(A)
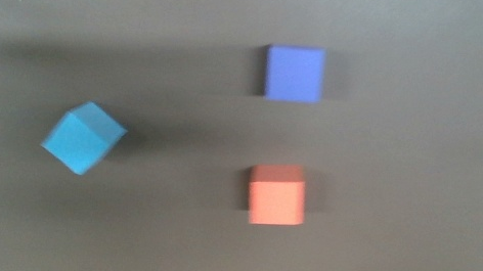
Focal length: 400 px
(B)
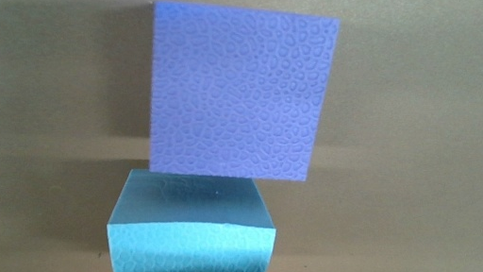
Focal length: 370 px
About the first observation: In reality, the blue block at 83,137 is 0.084 m wide.
